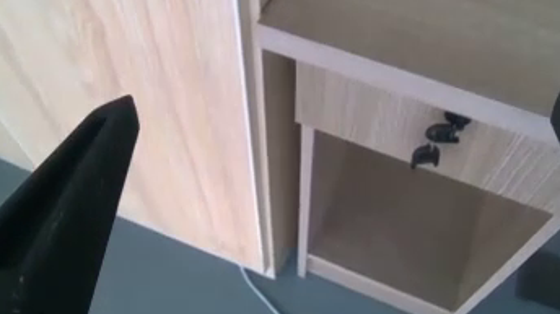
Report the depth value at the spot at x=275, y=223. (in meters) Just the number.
0.789
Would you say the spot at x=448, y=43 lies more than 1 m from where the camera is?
No.
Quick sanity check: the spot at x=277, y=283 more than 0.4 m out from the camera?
Yes.
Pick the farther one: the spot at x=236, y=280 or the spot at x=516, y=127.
spot at x=236, y=280
